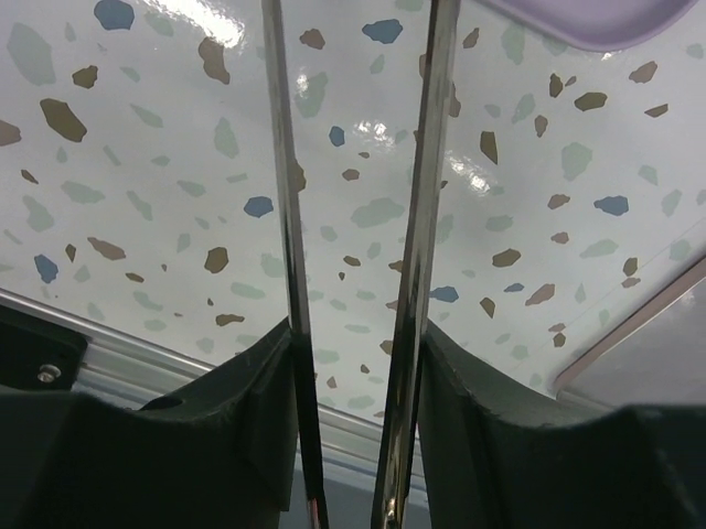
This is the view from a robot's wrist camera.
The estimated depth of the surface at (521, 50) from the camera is 182 mm.
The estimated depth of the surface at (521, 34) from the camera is 178 mm.
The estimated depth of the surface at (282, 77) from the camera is 189 mm.
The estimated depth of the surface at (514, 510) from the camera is 56 mm.
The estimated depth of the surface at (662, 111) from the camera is 197 mm.
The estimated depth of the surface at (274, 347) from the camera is 109 mm.
